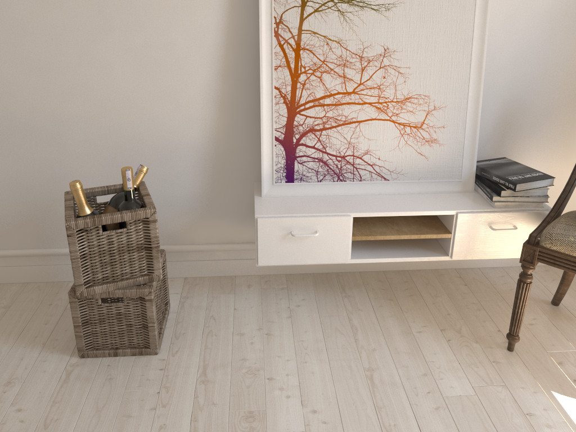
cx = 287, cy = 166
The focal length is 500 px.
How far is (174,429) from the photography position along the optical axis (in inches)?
57.0

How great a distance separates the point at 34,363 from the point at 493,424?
149 cm

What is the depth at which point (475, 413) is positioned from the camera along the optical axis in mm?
1509

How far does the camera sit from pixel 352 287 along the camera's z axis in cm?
214

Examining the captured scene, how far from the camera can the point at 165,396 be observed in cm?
156

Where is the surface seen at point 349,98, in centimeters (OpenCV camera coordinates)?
(23, -26, 188)

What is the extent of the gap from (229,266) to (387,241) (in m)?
0.70

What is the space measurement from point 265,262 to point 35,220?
101cm

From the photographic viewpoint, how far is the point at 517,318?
5.65 ft

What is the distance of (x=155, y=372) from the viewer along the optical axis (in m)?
1.66

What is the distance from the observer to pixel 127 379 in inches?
64.1

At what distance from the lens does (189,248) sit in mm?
2152

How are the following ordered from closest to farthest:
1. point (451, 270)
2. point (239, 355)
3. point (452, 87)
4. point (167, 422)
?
point (167, 422)
point (239, 355)
point (452, 87)
point (451, 270)

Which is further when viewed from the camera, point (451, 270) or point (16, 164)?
point (451, 270)

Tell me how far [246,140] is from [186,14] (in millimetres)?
538

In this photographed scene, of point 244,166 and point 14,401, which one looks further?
point 244,166

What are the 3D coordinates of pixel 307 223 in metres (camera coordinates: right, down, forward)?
(0.07, 0.21, 1.80)

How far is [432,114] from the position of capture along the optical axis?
1922mm

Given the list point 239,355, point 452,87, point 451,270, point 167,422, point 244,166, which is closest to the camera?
point 167,422

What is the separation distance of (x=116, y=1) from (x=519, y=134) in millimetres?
1701

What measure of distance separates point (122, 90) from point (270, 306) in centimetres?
104

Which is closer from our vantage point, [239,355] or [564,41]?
[239,355]

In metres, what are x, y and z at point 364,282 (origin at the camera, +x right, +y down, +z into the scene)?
(0.33, 0.51, 2.18)
